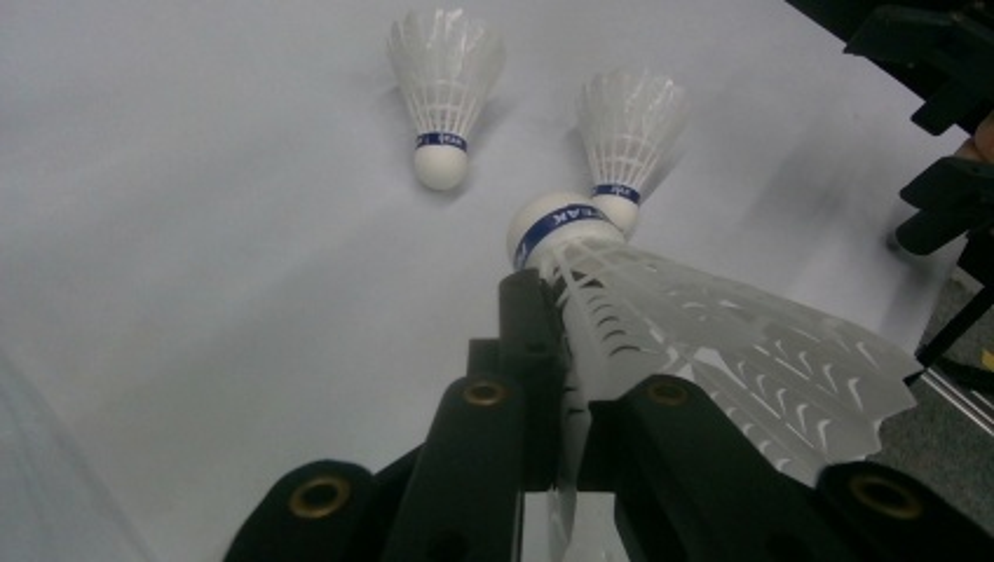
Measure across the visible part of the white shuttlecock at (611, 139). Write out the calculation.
Physical size ≈ 4.8 cm
Edge pixels: (579, 125), (662, 163)
Size in the image = √((662 − 579)² + (163 − 125)²) = 91 px
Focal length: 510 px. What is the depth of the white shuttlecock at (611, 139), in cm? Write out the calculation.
Depth = focal length × physical size / size in the image = 510 × 4.8 / 91 = 26.9 cm
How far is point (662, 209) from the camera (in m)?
0.29
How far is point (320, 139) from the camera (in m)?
0.26
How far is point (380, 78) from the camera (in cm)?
28.8
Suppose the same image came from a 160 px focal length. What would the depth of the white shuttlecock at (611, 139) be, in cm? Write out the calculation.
Depth = focal length × physical size / size in the image = 160 × 4.8 / 91 = 8.4 cm
